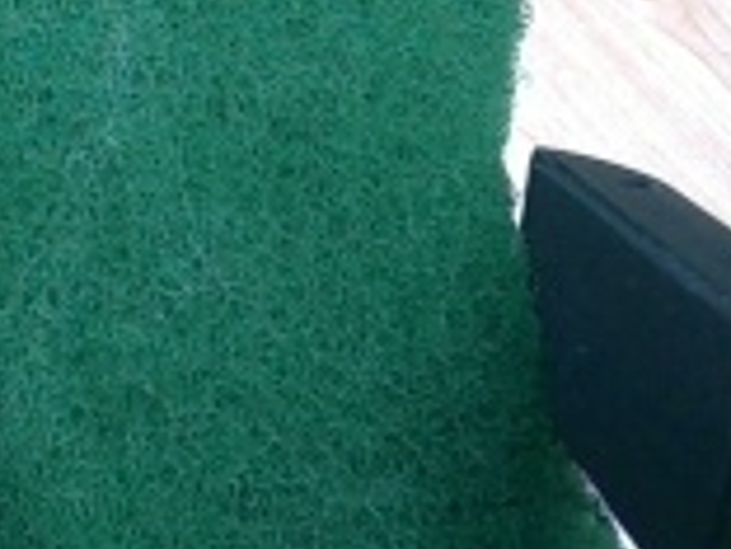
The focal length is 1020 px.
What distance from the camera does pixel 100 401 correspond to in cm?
8.2

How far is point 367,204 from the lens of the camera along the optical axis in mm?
88

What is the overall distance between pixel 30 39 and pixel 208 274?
0.082 ft

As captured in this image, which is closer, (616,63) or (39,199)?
(39,199)

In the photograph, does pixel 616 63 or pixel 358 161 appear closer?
pixel 358 161

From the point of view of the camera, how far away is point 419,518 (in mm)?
87

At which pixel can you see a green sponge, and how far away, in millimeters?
[208, 302], 84 millimeters

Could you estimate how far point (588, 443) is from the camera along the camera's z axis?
91 millimetres

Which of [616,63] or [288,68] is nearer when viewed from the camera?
[288,68]

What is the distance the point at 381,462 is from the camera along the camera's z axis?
87 mm

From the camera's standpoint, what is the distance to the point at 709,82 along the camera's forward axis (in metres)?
0.306

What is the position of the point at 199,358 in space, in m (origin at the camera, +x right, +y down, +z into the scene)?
(-0.014, 0.007, 0.083)

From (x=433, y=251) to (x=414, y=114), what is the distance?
12mm

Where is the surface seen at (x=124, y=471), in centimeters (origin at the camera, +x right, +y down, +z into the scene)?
(-2.0, 1.6, 8.2)

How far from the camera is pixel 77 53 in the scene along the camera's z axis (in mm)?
82

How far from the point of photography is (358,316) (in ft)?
0.285

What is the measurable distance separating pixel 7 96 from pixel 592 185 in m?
0.051

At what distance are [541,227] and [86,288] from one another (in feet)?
0.134
